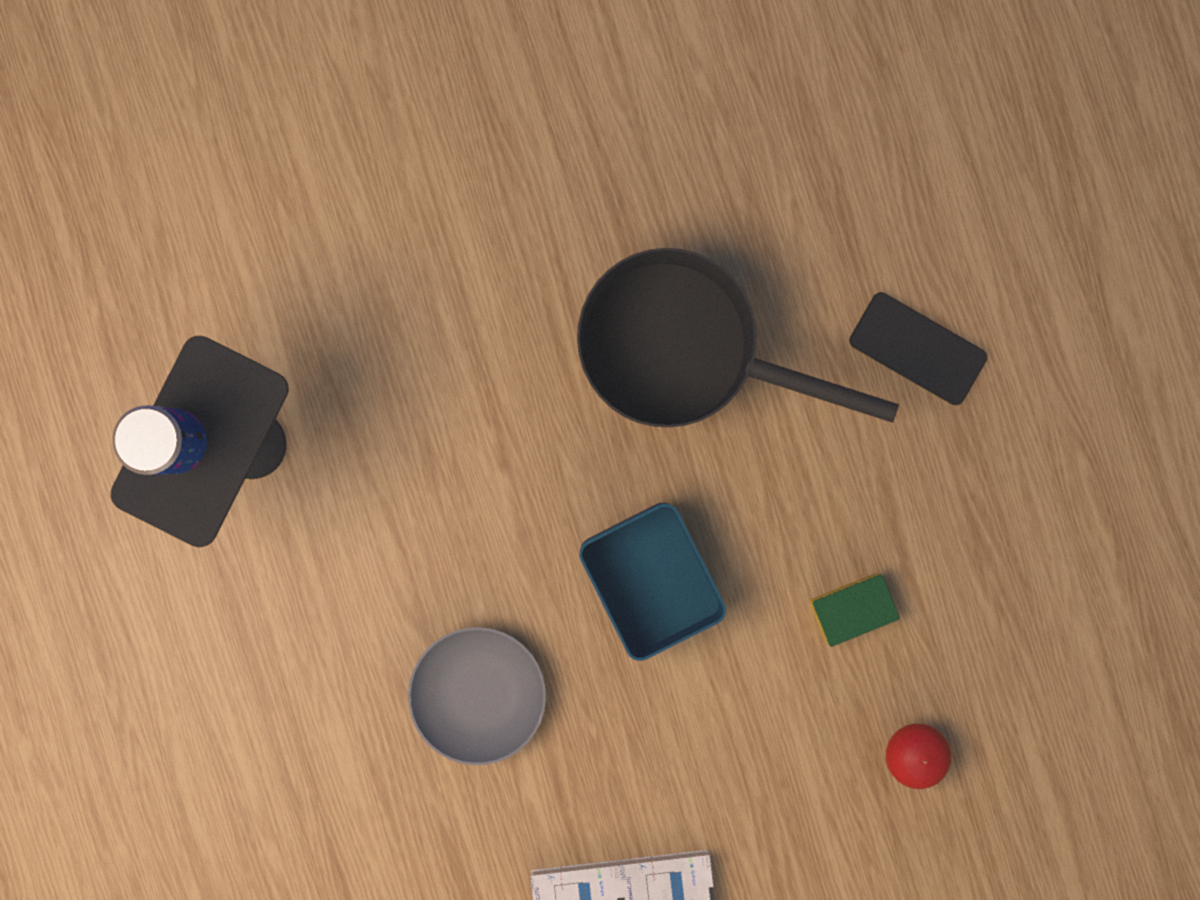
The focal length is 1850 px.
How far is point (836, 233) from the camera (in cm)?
217.0
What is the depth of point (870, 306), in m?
2.161
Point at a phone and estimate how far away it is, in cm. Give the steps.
Position in the image: (918, 348)
Edges: (861, 316), (974, 381)
Size in pixels = √((974 - 861)² + (381 - 316)²) = 130 px
Physical size ≈ 15.2 cm
Depth = focal length · physical size / size in pixels = 1850 · 15.2 / 130 = 216.3 cm
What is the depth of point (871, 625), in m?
2.130
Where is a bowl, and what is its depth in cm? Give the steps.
Position in the image: (476, 696)
Edges: (408, 696), (545, 696)
Size in pixels = 545 - 408 = 137 px
Physical size ≈ 15.8 cm
Depth = focal length · physical size / size in pixels = 1850 · 15.8 / 137 = 213.4 cm
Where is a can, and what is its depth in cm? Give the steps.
Position in the image: (159, 440)
Edges: (159, 407), (159, 473)
Size in pixels = 473 - 407 = 66 px
Physical size ≈ 6.3 cm
Depth = focal length · physical size / size in pixels = 1850 · 6.3 / 66 = 176.6 cm
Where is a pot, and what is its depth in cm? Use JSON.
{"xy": [683, 343], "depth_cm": 216.4}
